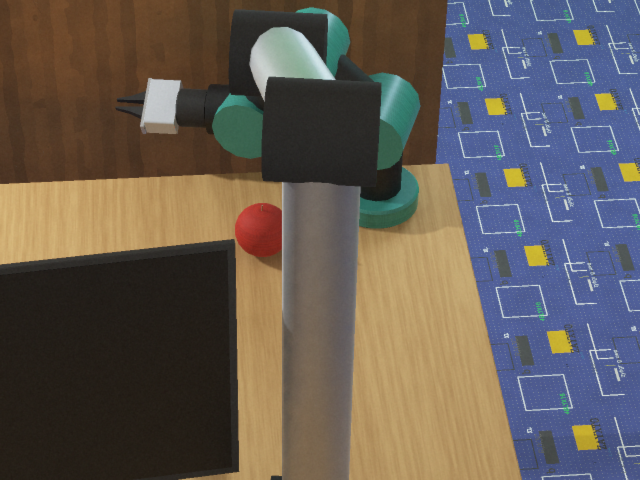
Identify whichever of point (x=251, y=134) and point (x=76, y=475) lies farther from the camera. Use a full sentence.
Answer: Looking at point (x=251, y=134) and point (x=76, y=475), the one further back is point (x=251, y=134).
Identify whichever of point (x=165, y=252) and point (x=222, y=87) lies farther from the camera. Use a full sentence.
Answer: Looking at point (x=165, y=252) and point (x=222, y=87), the one further back is point (x=222, y=87).
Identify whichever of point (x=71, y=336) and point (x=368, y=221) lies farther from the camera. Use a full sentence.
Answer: Looking at point (x=71, y=336) and point (x=368, y=221), the one further back is point (x=368, y=221).
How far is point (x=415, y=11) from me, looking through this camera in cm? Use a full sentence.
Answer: Point (x=415, y=11) is at a depth of 300 cm.
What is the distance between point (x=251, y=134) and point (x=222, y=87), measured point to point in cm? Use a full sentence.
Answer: The direct distance between point (x=251, y=134) and point (x=222, y=87) works out to 9 cm.
